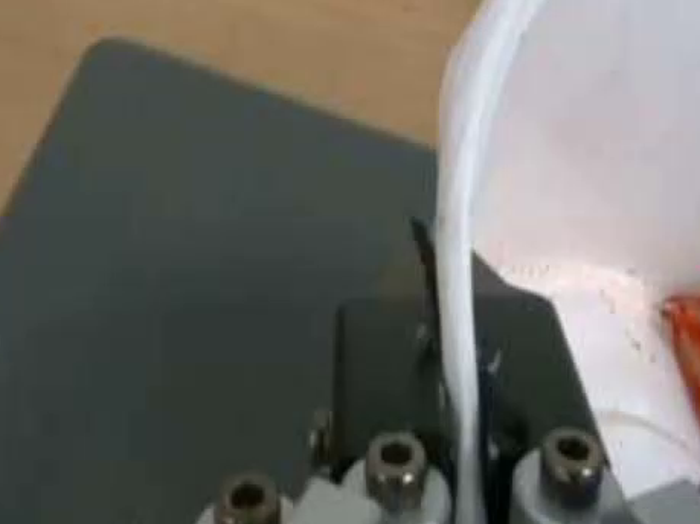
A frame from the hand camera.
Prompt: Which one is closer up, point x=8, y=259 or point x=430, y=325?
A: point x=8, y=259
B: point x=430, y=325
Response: B

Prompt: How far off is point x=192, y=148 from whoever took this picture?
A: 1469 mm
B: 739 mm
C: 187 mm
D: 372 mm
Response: D

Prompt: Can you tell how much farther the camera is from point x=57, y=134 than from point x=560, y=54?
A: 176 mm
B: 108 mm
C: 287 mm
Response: A

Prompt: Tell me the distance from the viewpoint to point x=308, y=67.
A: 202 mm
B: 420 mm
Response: B

